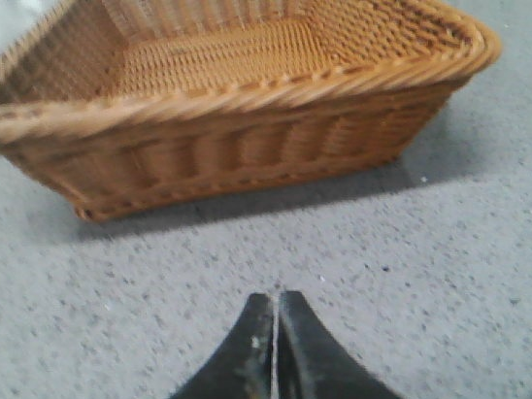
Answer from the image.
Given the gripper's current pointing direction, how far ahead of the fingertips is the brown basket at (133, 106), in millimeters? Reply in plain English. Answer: The forward distance from the fingertips along the gripper's axis to the brown basket at (133, 106) is 88 millimeters.
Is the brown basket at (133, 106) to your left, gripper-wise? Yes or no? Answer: yes
